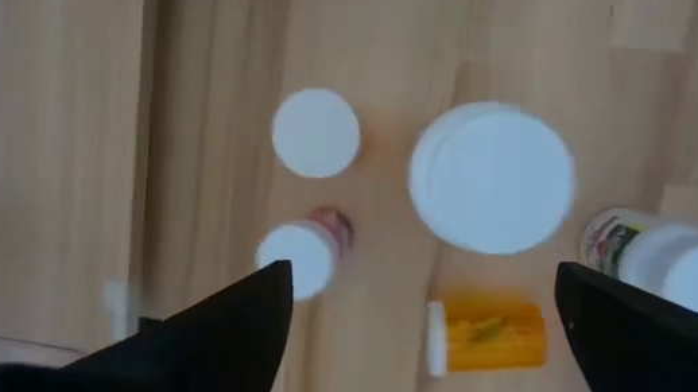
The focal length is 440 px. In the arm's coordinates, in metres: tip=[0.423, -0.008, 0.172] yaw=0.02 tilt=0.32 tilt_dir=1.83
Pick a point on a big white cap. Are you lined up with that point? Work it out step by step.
Big white cap: pixel (491, 177)
Going straight down, the gripper lands at: (430, 226)
Gap right in the image ≈ 0.021 m
Gap up in the image ≈ 0.029 m
Image right, in the arm's axes = (cos(yaw), sin(yaw)) = (cos(0.02), sin(0.02)) = (1.000, 0.020)
Image up, in the arm's axes = (-sin(yaw), cos(yaw)) = (-0.020, 1.000)
Move = gap right × image right + gap up × image up = 0.021 × (1.000, 0.020) + 0.029 × (-0.020, 1.000) = (0.020, 0.029) m
Target = tip + move = (0.423, -0.008) + (0.020, 0.029) = (0.443, 0.021) m
Distance to move = √(0.020² + 0.029²) = 0.035 m
Lined up (within 0.02 m)? 0.035 ≥ 0.02, so no
